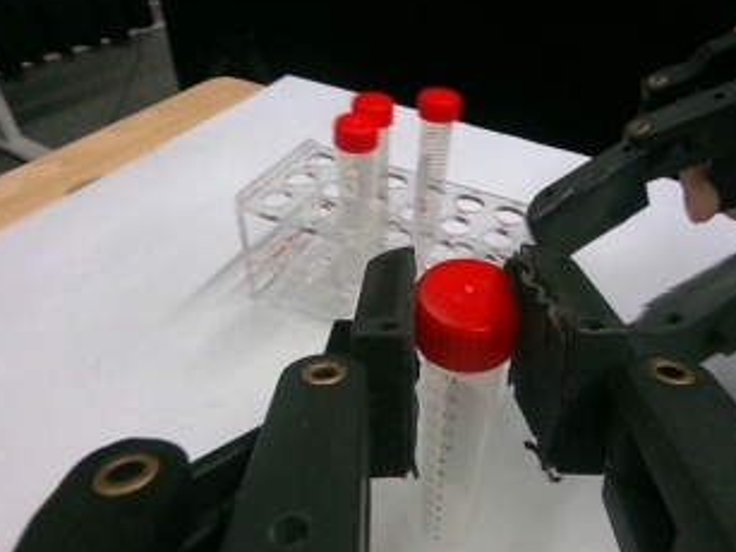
Estimate the camera's range to the point at (x=94, y=217). Tell me briefly. Answer: 391mm from the camera.
How long would a straight line from the point at (x=662, y=342) to the point at (x=94, y=217) be? Tell me briefly. Answer: 386mm or so.
Estimate the camera's range to the point at (x=264, y=25). Answer in a sentence. Answer: That's 1362mm.
